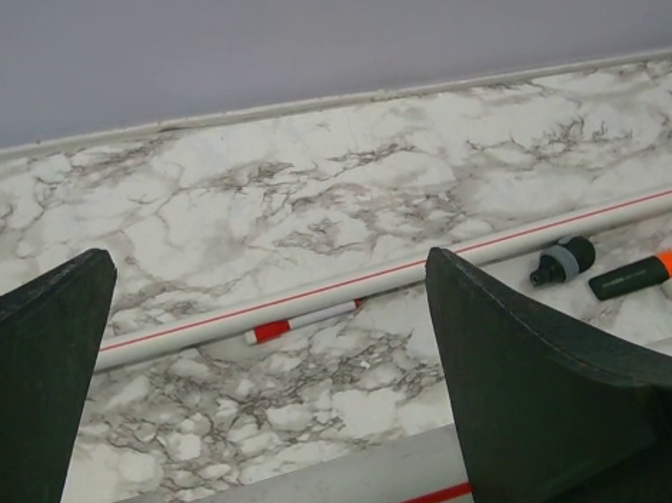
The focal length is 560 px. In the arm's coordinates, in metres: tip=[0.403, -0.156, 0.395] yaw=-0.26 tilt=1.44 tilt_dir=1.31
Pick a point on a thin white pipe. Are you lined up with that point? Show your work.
Thin white pipe: at (405, 270)
Where the gripper would land, going straight down: (289, 454)
Error right in the picture ≈ 0.115 m
Error up in the picture ≈ 0.168 m
Picture right, in the arm's axes = (cos(yaw), sin(yaw)) = (cos(-0.26), sin(-0.26)) = (0.966, -0.257)
Picture up, in the arm's axes = (-sin(yaw), cos(yaw)) = (0.257, 0.966)
Move = error right × picture right + error up × picture up = 0.115 × (0.966, -0.257) + 0.168 × (0.257, 0.966) = (0.154, 0.133) m
New position = tip + move = (0.403, -0.156) + (0.154, 0.133) = (0.557, -0.023) m
Length of the move = √(0.154² + 0.133²) = 0.203 m
Lined up (within 0.02 m)? 0.203 ≥ 0.02, so no
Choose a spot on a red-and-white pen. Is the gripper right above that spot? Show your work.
Red-and-white pen: at (303, 323)
Where the gripper would land, going straight down: (289, 454)
Error right in the picture ≈ 0.013 m
Error up in the picture ≈ 0.114 m
Picture right, in the arm's axes = (cos(yaw), sin(yaw)) = (cos(-0.26), sin(-0.26)) = (0.966, -0.257)
Picture up, in the arm's axes = (-sin(yaw), cos(yaw)) = (0.257, 0.966)
Move = error right × picture right + error up × picture up = 0.013 × (0.966, -0.257) + 0.114 × (0.257, 0.966) = (0.042, 0.107) m
New position = tip + move = (0.403, -0.156) + (0.042, 0.107) = (0.445, -0.049) m
Length of the move = √(0.042² + 0.107²) = 0.115 m
Lined up (within 0.02 m)? 0.115 ≥ 0.02, so no
